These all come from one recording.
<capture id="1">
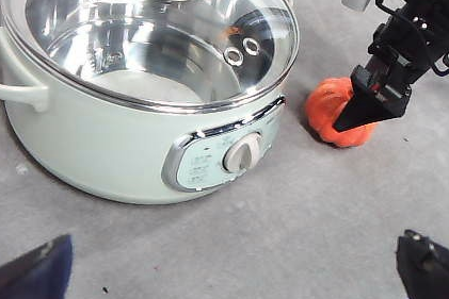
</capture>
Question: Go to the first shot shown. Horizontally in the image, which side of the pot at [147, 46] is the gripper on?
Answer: right

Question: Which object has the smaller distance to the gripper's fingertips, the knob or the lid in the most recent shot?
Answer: knob

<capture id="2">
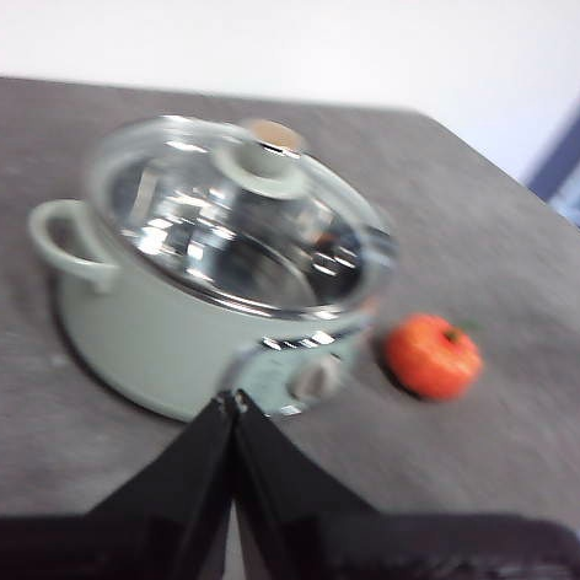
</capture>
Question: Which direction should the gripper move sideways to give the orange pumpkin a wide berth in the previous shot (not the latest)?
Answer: left

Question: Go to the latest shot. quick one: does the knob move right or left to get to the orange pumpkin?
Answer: right

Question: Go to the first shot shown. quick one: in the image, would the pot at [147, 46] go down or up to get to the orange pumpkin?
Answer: down

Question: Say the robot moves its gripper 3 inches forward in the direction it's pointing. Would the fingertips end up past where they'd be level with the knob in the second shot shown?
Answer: no

